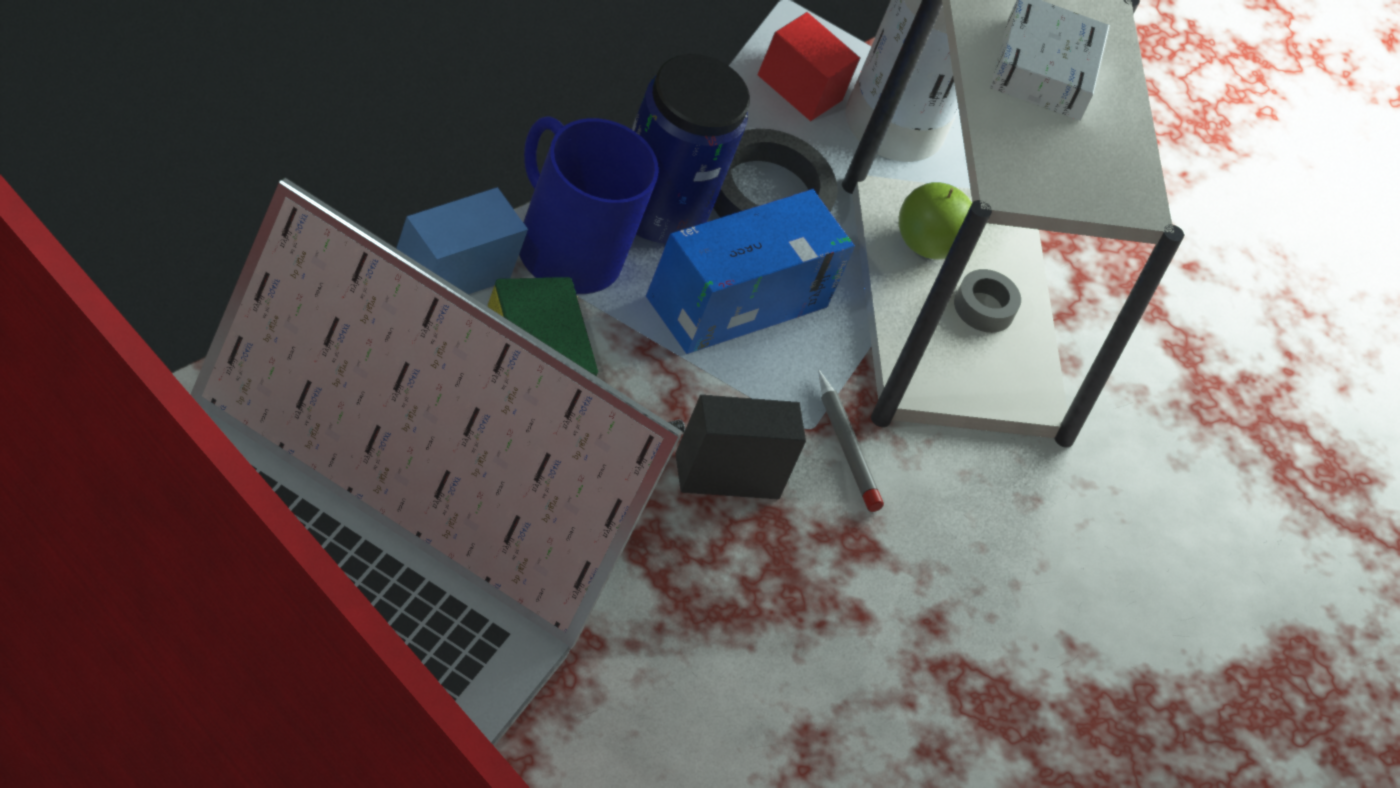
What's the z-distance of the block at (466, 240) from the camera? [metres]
about 3.33 m
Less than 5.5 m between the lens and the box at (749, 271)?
yes
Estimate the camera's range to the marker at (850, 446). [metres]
about 3.37 m
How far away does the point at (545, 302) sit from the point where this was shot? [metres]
about 3.36 m
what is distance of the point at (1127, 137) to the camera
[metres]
about 3.31 m
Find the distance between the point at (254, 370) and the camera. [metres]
about 3.19 m
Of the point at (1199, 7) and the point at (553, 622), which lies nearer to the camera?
the point at (553, 622)
